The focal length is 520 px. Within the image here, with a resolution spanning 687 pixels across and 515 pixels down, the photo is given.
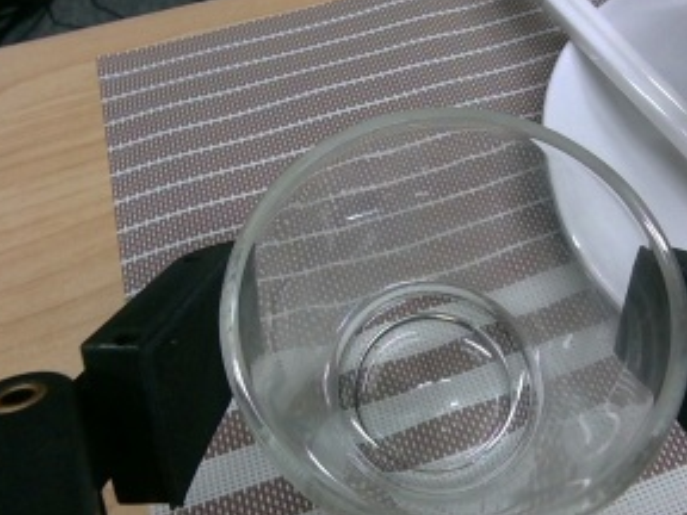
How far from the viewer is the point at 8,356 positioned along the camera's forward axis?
7.04 inches

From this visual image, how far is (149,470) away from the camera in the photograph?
2.98 inches

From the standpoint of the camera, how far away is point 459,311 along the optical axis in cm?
16.0

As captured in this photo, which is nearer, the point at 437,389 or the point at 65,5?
the point at 437,389

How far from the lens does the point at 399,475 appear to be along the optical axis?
0.135 m

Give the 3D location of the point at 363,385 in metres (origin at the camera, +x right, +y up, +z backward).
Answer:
(0.006, -0.038, -0.155)

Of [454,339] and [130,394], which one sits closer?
[130,394]

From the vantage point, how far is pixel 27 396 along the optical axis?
71 millimetres

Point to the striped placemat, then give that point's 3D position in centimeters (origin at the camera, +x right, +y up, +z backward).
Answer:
[282,103], at (-2.4, 6.2, -21.0)

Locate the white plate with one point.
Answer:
[619,149]

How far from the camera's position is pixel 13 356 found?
17.9cm

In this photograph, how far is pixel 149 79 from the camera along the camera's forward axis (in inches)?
8.77

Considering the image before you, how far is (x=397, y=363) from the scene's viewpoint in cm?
15.8

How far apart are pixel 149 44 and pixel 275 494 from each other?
0.626ft

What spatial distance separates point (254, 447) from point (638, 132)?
6.67 inches

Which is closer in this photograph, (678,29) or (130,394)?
(130,394)

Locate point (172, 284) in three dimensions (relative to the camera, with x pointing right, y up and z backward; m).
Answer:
(-0.027, -0.004, -0.087)

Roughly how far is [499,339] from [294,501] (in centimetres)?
7.6

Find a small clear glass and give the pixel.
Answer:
(449, 330)
